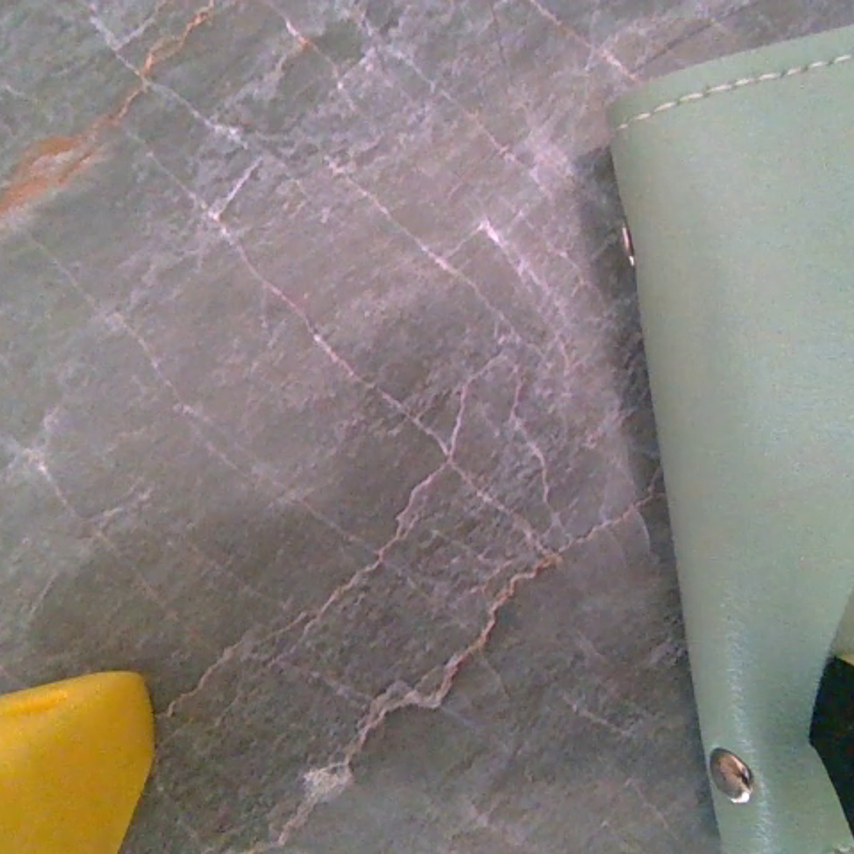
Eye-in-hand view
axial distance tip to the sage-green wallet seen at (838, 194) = 1.5cm
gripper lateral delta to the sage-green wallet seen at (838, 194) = right: 4.0cm
